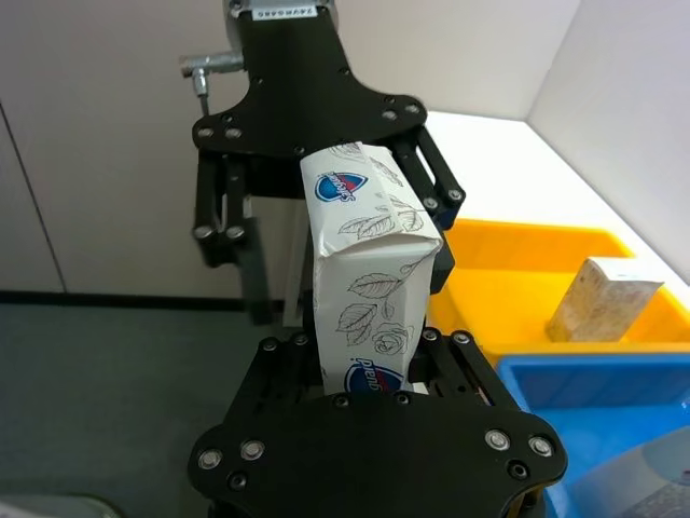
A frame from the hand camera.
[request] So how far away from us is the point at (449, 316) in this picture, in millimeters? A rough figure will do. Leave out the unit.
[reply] 420
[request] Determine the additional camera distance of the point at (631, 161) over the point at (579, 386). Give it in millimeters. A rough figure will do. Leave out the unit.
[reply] 284
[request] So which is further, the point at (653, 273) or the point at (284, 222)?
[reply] point at (284, 222)
